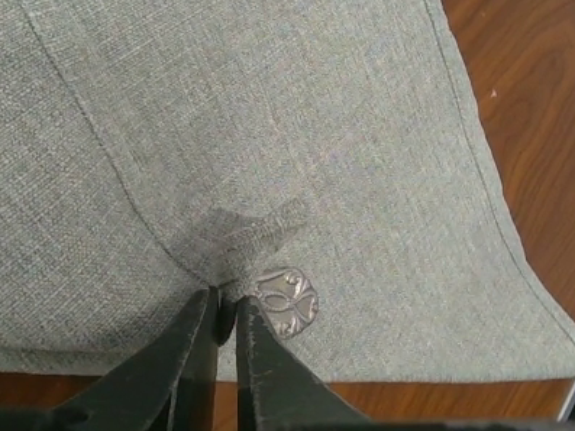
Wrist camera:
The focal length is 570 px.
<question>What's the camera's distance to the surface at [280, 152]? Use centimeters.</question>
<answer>20.8 centimeters</answer>
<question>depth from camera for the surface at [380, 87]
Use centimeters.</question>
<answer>24.6 centimeters</answer>
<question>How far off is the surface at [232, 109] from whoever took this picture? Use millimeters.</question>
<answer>192 millimeters</answer>
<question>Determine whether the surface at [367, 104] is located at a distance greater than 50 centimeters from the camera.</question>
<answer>no</answer>
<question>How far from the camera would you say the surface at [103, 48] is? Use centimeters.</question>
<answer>16.1 centimeters</answer>
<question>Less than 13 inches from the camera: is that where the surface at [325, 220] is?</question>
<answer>yes</answer>
